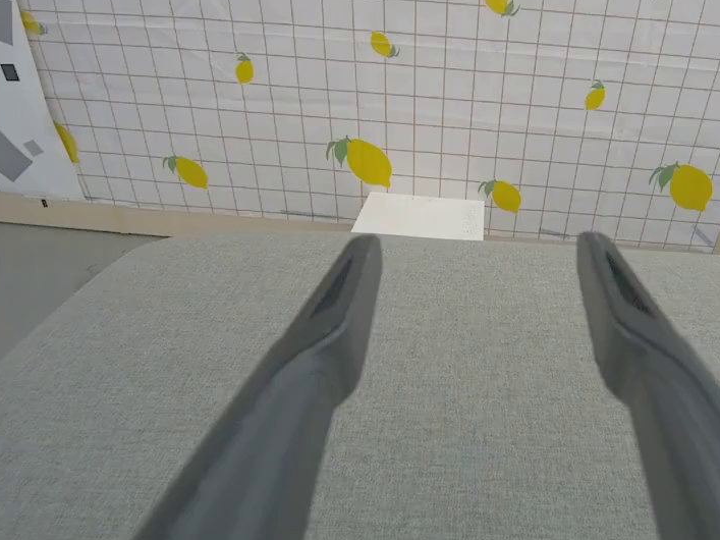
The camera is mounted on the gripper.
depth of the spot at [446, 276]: 37.0 cm.
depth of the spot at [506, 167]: 85.6 cm.
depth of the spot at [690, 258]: 38.2 cm.
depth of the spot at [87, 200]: 110.6 cm.
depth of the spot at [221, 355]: 32.2 cm.
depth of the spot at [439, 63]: 77.6 cm.
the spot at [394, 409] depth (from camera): 27.0 cm.
